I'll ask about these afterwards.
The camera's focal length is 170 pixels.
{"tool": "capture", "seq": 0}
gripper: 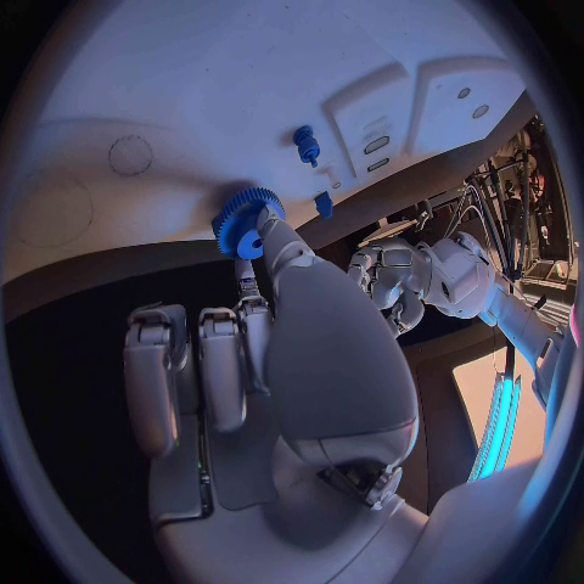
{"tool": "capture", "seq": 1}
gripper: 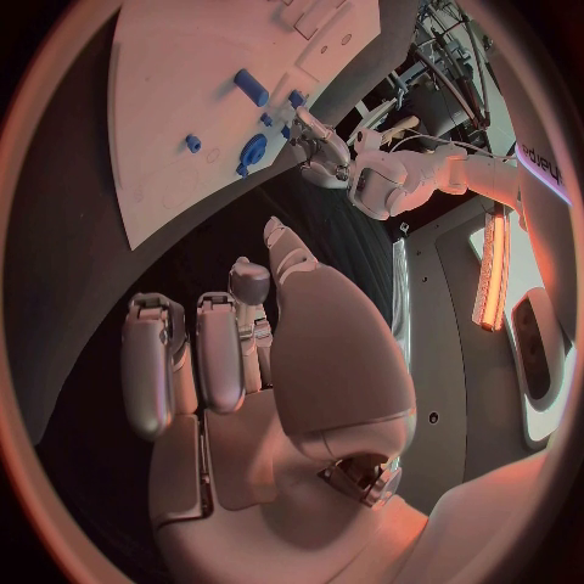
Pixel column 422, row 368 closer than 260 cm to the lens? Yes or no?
yes
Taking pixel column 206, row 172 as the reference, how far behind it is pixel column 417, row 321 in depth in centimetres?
115.1 cm
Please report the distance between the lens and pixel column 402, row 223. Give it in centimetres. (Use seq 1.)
233.3 cm
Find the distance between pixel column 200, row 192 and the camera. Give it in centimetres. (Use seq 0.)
10.0 cm
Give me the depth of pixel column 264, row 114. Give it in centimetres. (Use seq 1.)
20.1 cm
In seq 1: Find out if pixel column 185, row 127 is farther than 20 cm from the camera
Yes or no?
no
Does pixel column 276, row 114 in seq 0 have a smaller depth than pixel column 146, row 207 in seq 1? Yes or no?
yes
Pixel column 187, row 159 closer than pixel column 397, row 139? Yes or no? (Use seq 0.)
yes
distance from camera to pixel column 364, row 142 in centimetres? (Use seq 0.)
9.8 cm
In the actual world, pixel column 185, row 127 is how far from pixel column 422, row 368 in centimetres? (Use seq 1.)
172.1 cm
